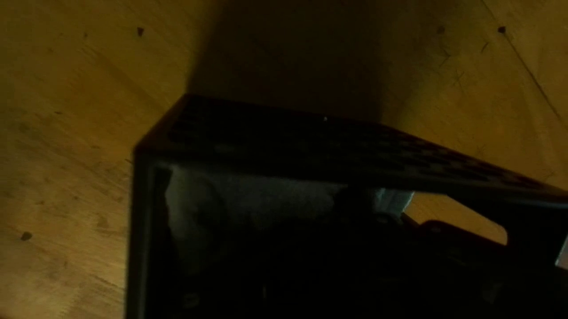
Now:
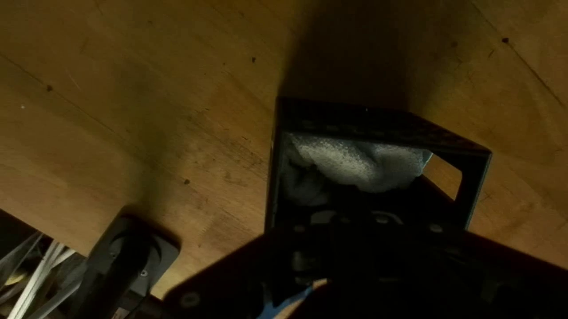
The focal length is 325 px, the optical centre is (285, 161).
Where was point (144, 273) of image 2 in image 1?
out of view
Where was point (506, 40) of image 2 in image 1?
[502, 29]
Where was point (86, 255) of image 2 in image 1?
out of view
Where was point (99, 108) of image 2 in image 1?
out of view
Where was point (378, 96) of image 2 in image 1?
[338, 100]
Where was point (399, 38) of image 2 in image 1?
[369, 15]
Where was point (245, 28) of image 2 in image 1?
out of view
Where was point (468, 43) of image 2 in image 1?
[458, 29]
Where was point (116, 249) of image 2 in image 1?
out of view
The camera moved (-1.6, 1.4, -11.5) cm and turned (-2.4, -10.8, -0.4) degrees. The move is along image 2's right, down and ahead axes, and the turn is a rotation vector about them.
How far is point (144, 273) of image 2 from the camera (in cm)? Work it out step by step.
In image 1: out of view, so can't triangulate
Depth ~ 36.5 cm
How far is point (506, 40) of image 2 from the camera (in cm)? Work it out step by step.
In image 1: (502, 29)
Lens distortion: small
With the camera's turn undone = (502, 29) rotated by (2.4, 10.8, 0.4) degrees = (612, -9)
Disparity in x = 612 - 506 = 106 px
Pixels from centre = 612 - 285 = 327 px
Depth = (focal length * move right - pixels from centre * move ahead) / disparity = (325 * (-1.6) - 327 * (-11.5)) / 106 = (-520 - (-3760.5)) / 106 = 3240.5 / 106 = 30.6 cm
